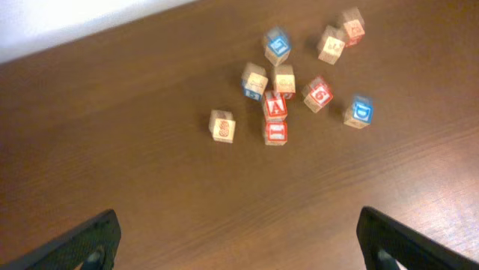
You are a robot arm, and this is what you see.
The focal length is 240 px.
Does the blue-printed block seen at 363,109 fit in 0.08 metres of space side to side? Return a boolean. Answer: true
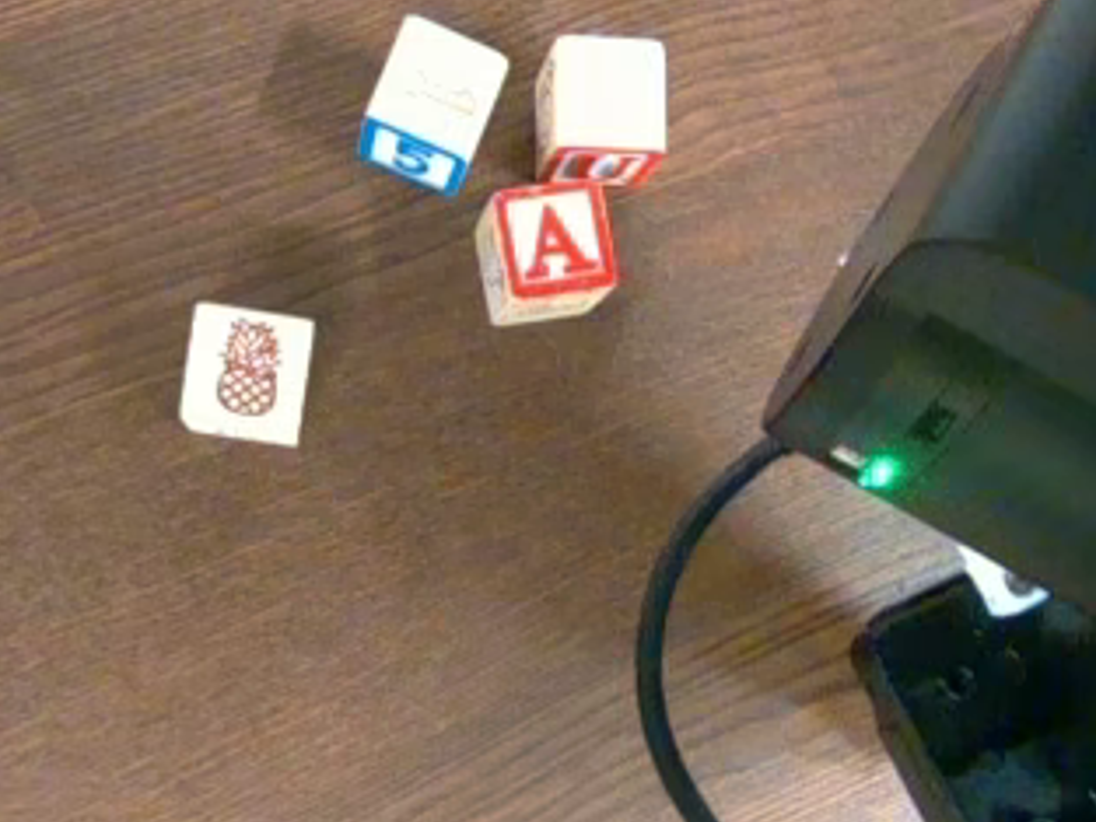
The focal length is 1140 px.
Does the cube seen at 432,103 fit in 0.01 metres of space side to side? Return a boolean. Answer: false
